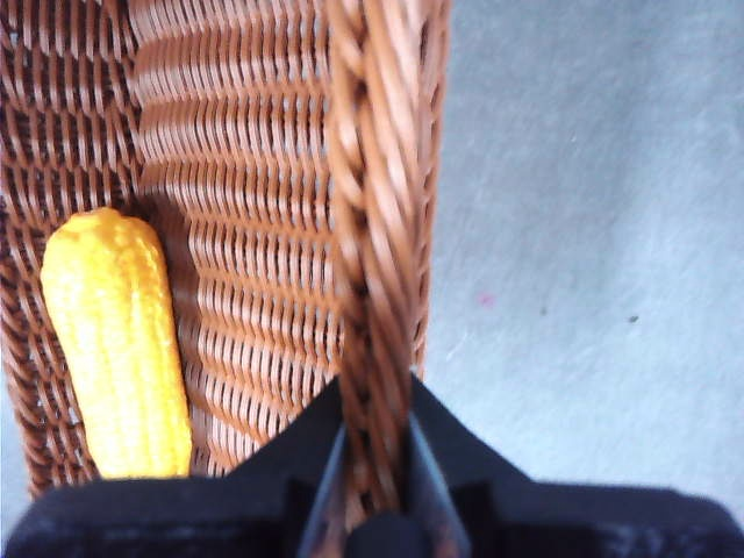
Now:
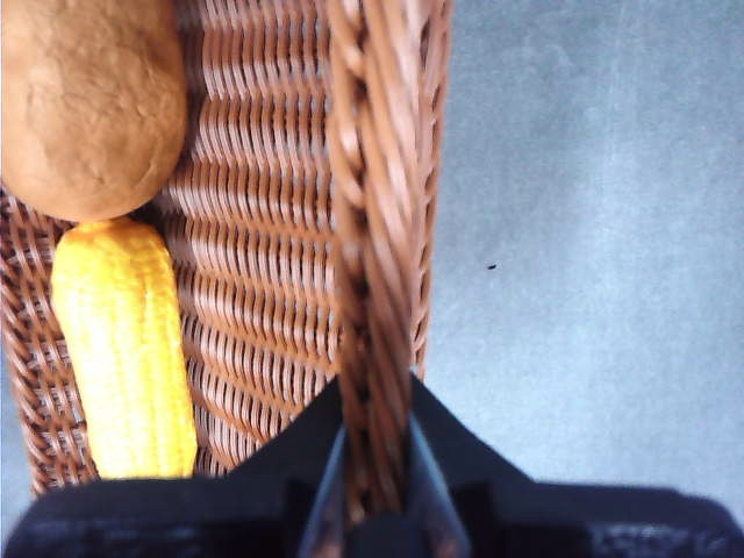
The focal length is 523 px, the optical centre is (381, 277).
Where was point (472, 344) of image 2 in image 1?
[596, 392]
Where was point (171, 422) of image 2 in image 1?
moved
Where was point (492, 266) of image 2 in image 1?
[628, 319]
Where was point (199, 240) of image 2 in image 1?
moved
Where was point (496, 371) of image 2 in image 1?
[617, 423]
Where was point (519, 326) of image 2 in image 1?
[647, 382]
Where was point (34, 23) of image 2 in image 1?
hidden
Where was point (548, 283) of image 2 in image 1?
[683, 344]
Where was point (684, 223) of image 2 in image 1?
out of view
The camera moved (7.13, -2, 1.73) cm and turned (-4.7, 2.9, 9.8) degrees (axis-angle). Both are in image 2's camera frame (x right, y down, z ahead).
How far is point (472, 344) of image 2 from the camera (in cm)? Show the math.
Match in image 1: (596, 392)
Lens distortion: small
Corrected for the turn = (596, 392) rotated by (4.7, -2.9, -9.8) degrees = (576, 311)
Disparity in x = 576 − 472 = 104 px
Pixels from centre = 576 − 381 = 195 px
Depth = (focal length × move right − pixels from centre × move ahead) ÷ disparity = (523 × 7.13 − 195 × 1.73) ÷ 104 = (3728.99 − 337.35) ÷ 104 = 3391.64 ÷ 104 = 32.6 cm
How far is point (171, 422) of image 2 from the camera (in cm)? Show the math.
Match in image 1: it moved, so can't triangulate
Depth by eye ≈ 21.1 cm
